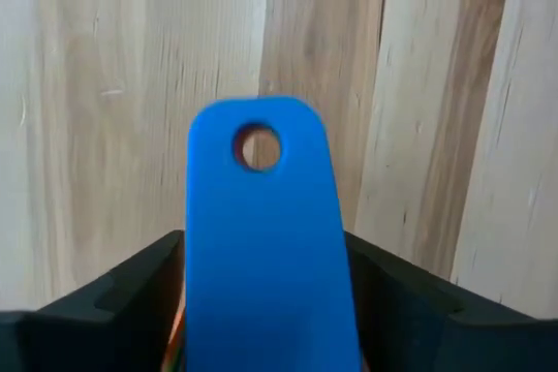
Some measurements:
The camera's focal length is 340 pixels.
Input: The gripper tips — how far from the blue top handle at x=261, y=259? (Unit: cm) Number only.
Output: 3.8
